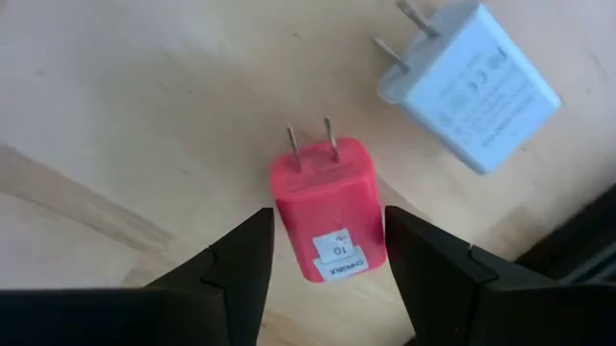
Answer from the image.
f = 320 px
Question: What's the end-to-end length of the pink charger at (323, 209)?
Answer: It's about 49 mm long.

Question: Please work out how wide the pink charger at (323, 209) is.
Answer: 33 mm, roughly.

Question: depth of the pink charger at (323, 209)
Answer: I'd estimate 100 mm.

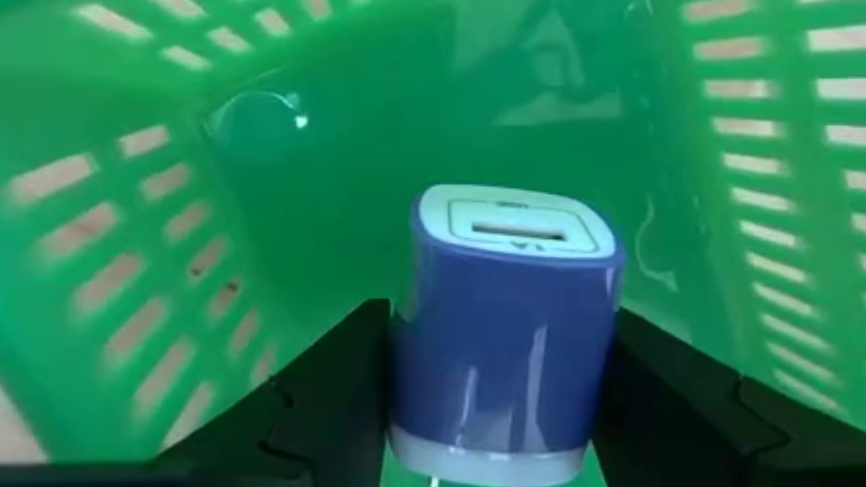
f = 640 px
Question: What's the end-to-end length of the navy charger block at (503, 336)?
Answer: It's about 43 mm long.

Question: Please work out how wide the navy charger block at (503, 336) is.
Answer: 29 mm, roughly.

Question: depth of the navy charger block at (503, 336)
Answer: I'd estimate 81 mm.

